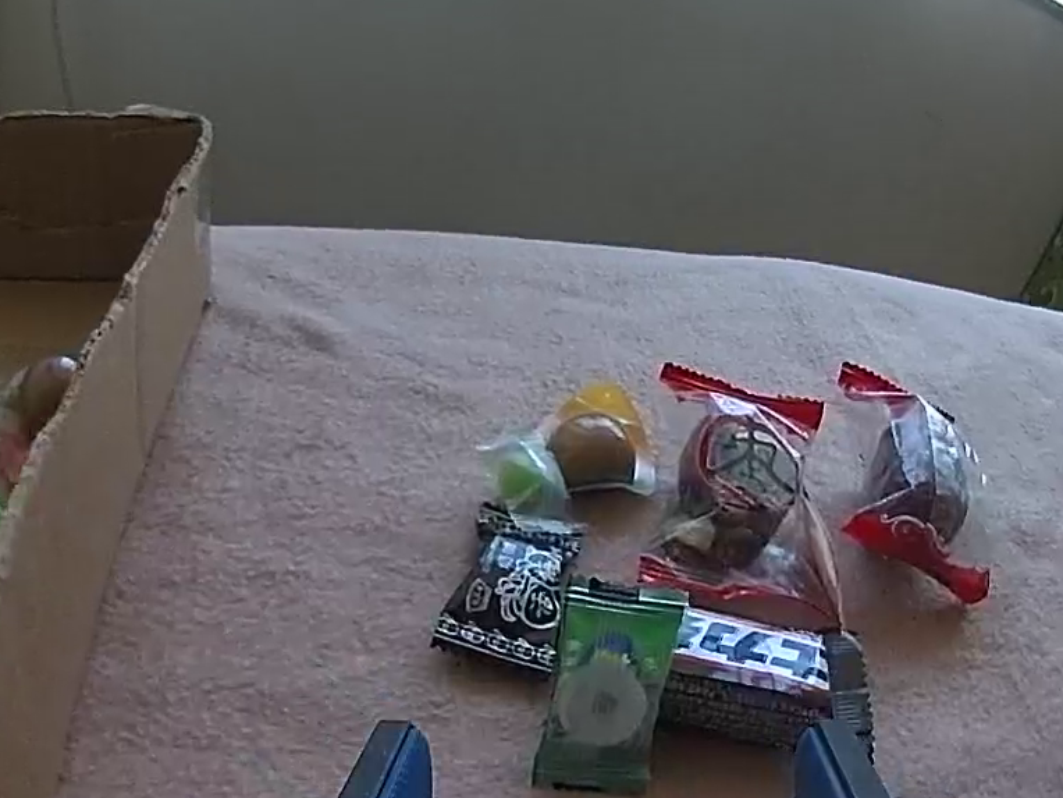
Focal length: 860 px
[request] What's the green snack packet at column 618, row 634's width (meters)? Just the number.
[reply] 0.022
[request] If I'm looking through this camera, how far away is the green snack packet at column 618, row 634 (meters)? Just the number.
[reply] 0.175
